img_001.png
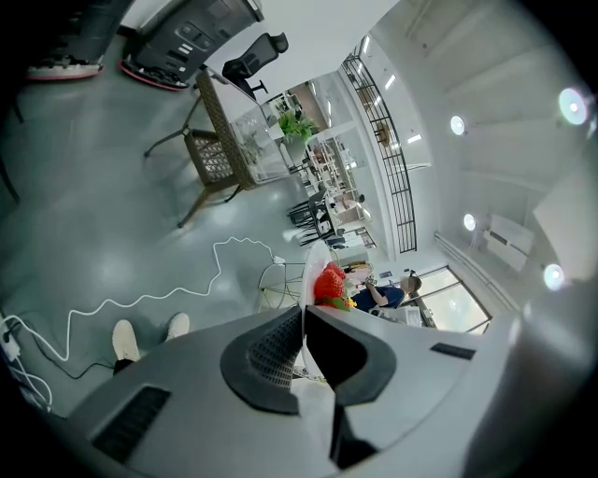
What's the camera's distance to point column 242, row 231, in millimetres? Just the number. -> 1317
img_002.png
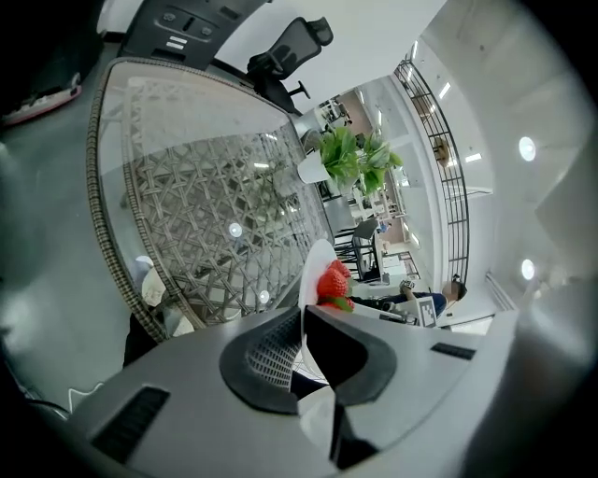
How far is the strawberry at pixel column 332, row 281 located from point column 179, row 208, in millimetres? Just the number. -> 225
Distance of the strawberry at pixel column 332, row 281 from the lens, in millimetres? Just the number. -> 136
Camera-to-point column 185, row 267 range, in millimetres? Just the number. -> 161
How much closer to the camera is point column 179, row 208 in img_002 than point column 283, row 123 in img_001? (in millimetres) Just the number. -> 596
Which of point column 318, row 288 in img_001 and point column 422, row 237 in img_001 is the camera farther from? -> point column 422, row 237 in img_001
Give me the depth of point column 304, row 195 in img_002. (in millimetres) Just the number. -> 489
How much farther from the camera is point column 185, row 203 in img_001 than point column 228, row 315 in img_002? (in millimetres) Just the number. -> 608
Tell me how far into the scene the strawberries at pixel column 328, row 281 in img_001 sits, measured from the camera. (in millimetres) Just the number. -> 131
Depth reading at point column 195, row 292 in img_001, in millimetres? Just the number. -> 714
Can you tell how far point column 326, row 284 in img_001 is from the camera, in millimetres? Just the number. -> 131
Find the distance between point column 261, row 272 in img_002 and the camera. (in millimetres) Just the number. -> 276
